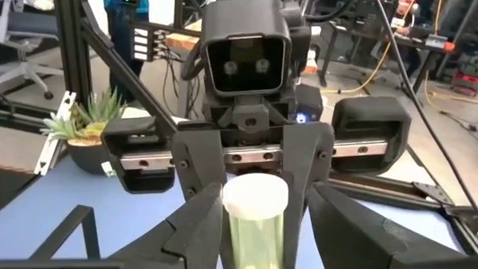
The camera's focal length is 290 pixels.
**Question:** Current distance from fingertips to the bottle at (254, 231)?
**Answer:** 1.5 cm

